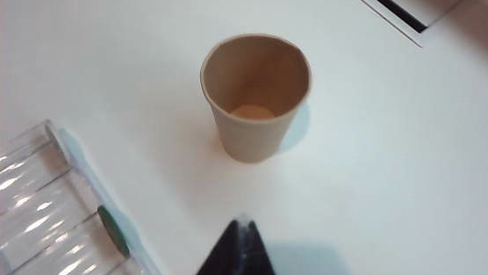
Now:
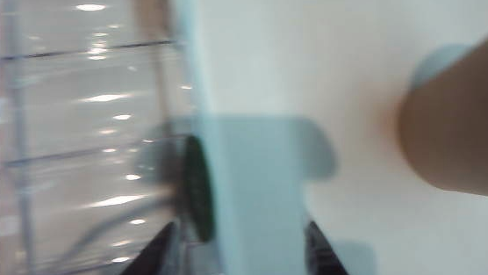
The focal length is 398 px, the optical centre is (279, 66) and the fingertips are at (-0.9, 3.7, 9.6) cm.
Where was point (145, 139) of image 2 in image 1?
[76, 227]
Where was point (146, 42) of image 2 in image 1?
[58, 176]
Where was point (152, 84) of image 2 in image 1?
[70, 196]
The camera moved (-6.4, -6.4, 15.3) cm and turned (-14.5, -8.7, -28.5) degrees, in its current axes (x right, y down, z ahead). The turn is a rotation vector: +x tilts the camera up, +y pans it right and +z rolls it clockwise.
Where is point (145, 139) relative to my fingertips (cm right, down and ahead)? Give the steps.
In image 1: (76, 227)
Lens distortion: small
Corrected for the turn = (76, 227) rotated by (14.5, 8.7, 28.5) degrees = (128, 27)
Parallax in y = 27 - 139 = -112 px
Pixels from centre = 27 - 66 = -39 px
Depth = (focal length * move down - pixels from centre * move ahead) / parallax = (398 * (-6.4) - (-39) * 15.3) / (-112) = (-2547.2 - (-596.7)) / (-112) = -1950.5 / (-112) = 17.4 cm
Right of the camera = (x - centre x) * depth / focal length = (145 - 279) * 17.4 / 398 = -5.9 cm
Down from the camera = (y - centre y) * depth / focal length = (139 - 66) * 17.4 / 398 = 3.2 cm
Offset = (right, down, depth) - fingertips = (-5.9, 3.2, 17.4) - (-0.9, 3.7, 9.6) = (-5.0, -0.5, 7.8) cm
Is that point where the fingertips would close? no
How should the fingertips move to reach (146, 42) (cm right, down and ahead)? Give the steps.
In image 1: (58, 176)
Lens distortion: small
Corrected for the turn = (58, 176) rotated by (14.5, 8.7, 28.5) degrees = (131, -22)
Parallax in y = -22 - 42 = -64 px
Pixels from centre = -22 - 66 = -88 px
Depth = (focal length * move down - pixels from centre * move ahead) / parallax = (398 * (-6.4) - (-88) * 15.3) / (-64) = (-2547.2 - (-1346.4)) / (-64) = -1200.8 / (-64) = 18.8 cm
Right of the camera = (x - centre x) * depth / focal length = (146 - 279) * 18.8 / 398 = -6.3 cm
Down from the camera = (y - centre y) * depth / focal length = (42 - 66) * 18.8 / 398 = -1.1 cm
Offset = (right, down, depth) - fingertips = (-6.3, -1.1, 18.8) - (-0.9, 3.7, 9.6) = (-5.4, -4.8, 9.2) cm
Is that point where the fingertips would close? no
